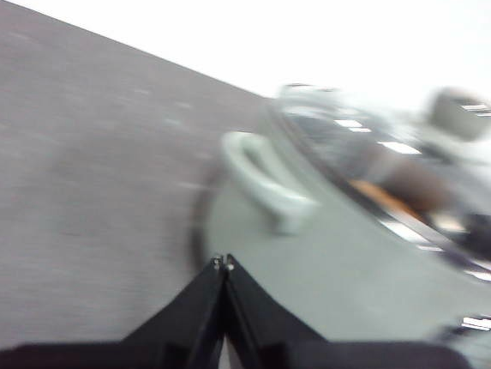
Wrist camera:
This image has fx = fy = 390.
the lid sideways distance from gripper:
18 cm right
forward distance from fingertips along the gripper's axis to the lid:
24 cm
